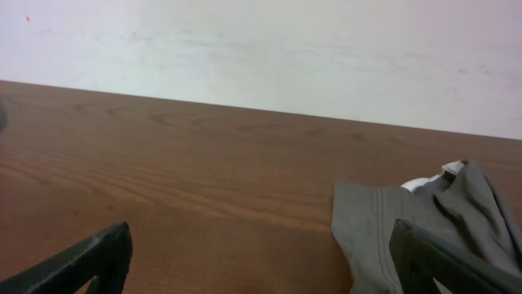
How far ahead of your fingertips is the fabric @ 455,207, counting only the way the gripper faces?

That'd be 0.189 m.

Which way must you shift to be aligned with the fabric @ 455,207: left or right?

Right, that's it.

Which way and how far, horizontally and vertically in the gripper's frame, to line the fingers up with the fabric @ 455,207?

Go 0.238 m to the right and 0.129 m down.

